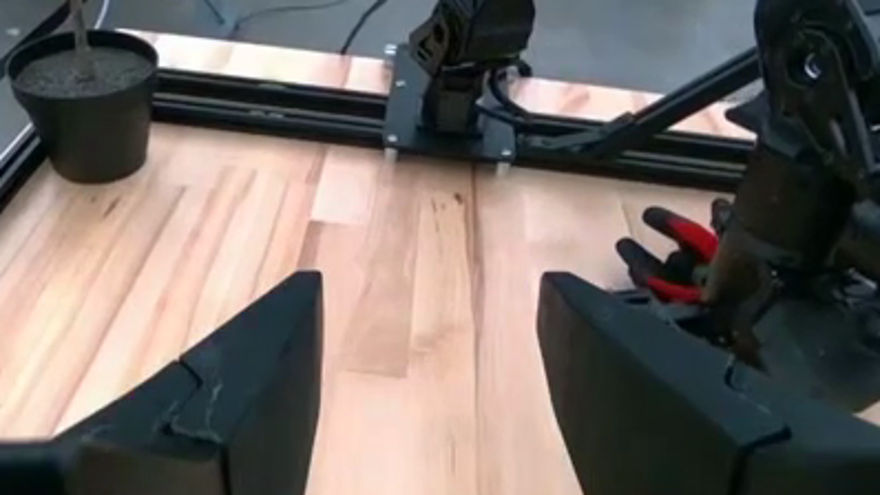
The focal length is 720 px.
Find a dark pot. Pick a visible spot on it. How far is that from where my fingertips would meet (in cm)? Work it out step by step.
Where the fingertips would meet: pixel (437, 310), depth ~ 11.0 cm
Dark pot: pixel (91, 127), depth ~ 58.0 cm
Forward = object depth - fingertip depth = 58.0 - 11.0 = 47.0 cm
Right of the fingertips ~ -23.7 cm
Down from the fingertips ~ -6.6 cm
Distance = sqrt(forward**2 + right**2 + down**2) = sqrt(47.0**2 + (-23.7)**2 + (-6.6)**2) = 53.0 cm
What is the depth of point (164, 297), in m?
0.526
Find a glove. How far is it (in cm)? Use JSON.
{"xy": [671, 277], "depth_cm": 54.8}
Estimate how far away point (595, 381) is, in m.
0.085
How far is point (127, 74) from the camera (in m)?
0.610
